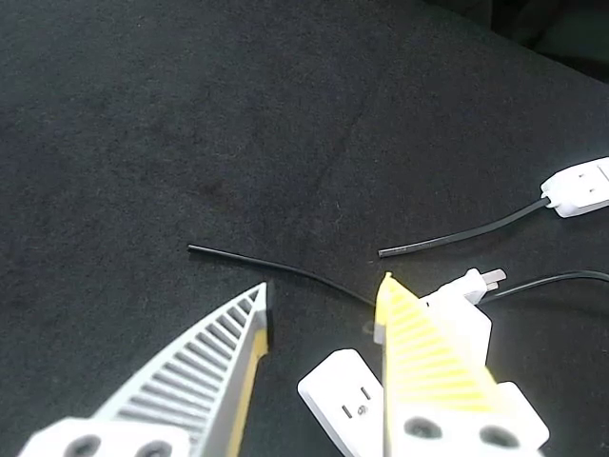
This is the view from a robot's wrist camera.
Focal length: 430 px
From where the picture was taken, point (200, 237) is about 23 cm away.
The distance from the camera to point (124, 160) is 25 cm.
The estimated depth of point (84, 361) from the camera is 20 cm.
